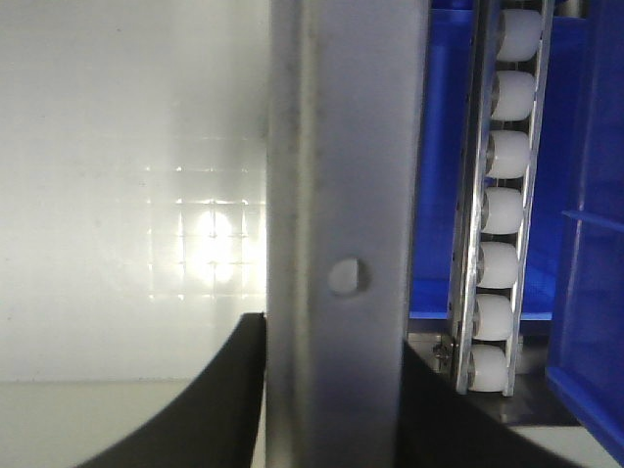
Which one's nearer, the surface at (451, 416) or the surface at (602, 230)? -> The surface at (451, 416).
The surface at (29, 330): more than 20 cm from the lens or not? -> Yes.
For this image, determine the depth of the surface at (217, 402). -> Around 8 cm.
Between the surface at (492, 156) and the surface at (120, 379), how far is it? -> Around 25 cm.
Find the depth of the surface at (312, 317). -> Around 8 cm.
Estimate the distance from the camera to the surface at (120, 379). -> Around 28 cm.
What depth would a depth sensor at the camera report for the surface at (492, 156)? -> Around 29 cm.
